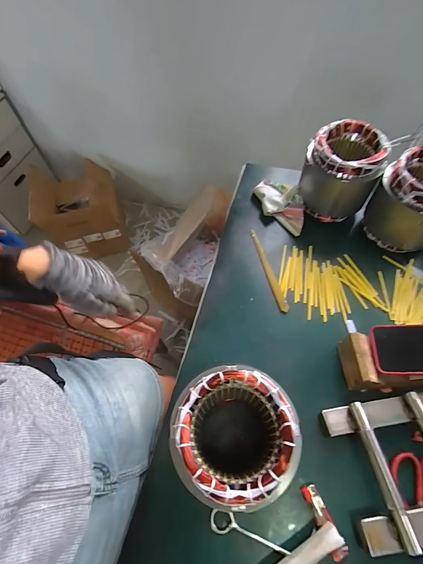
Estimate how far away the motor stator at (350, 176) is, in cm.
64.2
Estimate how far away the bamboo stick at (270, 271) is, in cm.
62.1
